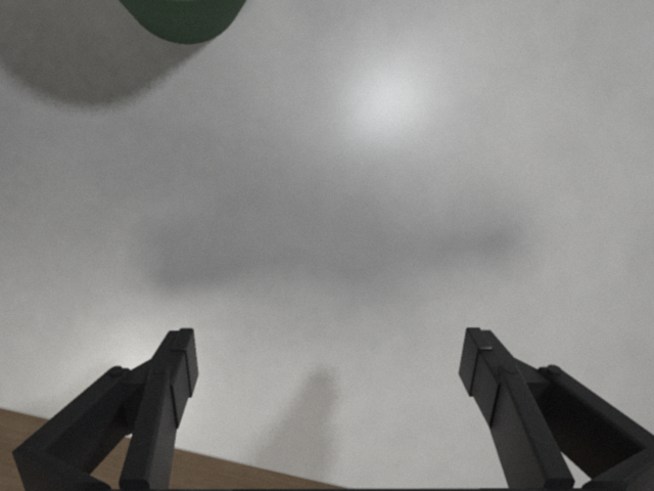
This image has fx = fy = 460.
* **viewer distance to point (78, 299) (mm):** 236
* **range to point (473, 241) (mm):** 291
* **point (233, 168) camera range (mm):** 252
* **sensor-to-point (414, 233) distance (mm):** 281
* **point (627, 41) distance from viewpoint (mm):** 311
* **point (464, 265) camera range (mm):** 291
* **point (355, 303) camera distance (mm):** 274
